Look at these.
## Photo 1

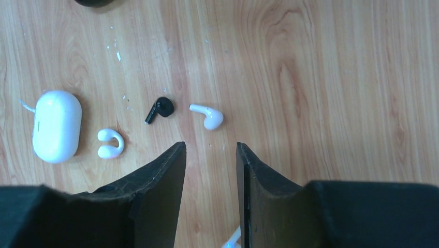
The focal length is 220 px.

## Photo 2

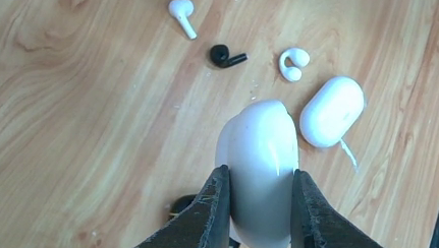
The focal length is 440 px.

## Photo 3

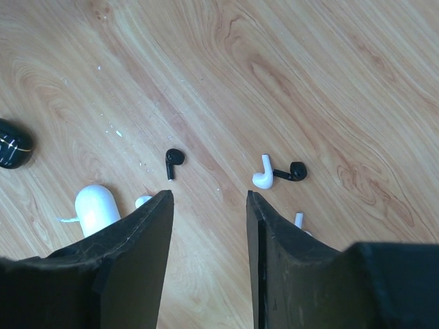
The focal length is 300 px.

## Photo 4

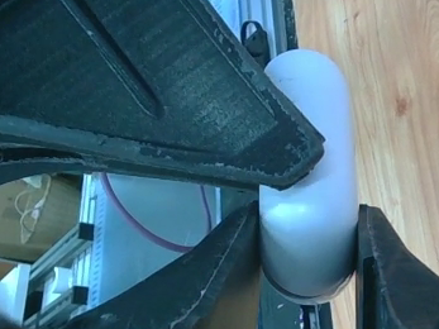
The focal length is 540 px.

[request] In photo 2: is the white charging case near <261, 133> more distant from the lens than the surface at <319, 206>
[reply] Yes
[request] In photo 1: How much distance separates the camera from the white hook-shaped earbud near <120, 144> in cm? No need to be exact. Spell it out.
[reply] Twenty-one centimetres
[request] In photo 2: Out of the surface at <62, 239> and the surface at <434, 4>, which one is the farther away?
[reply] The surface at <434, 4>
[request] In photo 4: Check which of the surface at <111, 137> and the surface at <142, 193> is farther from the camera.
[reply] The surface at <142, 193>
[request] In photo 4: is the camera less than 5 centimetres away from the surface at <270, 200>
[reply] No
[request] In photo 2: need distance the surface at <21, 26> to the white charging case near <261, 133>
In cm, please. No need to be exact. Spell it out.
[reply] Twenty-three centimetres
